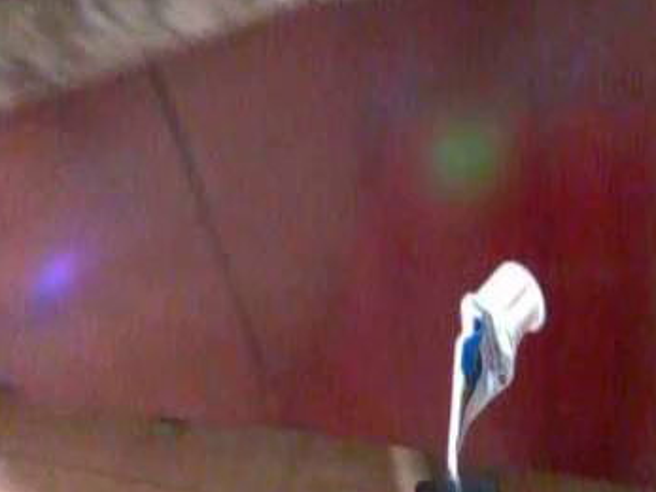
What's the camera's distance to the spot at [535, 352] in millimetres? A rough figure will do. Answer: 519 mm.
Camera distance of the spot at [0, 38] in millimetres? A rough figure will do. Answer: 409 mm.
How far from the camera would you say the spot at [450, 303] is in millimetres? A rough figure will do. Answer: 535 mm.
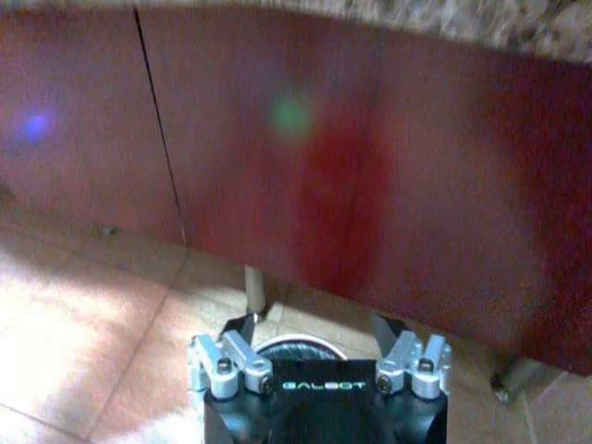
What's the camera's distance to the spot at [447, 40] in millimetres? A rough figure will do. Answer: 325 mm.
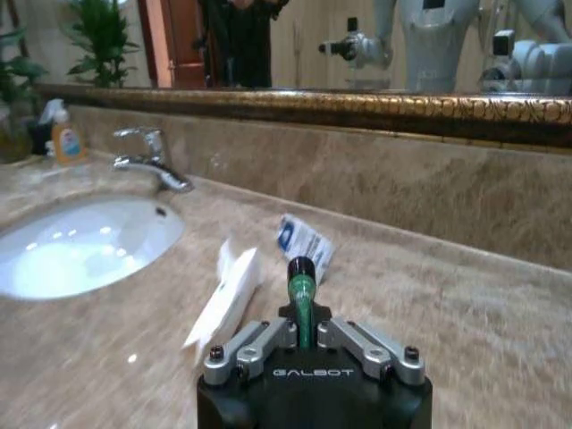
What's the camera's distance to the strip @ [224, 298] in millimetres? A rough figure will do. Answer: 351 mm.
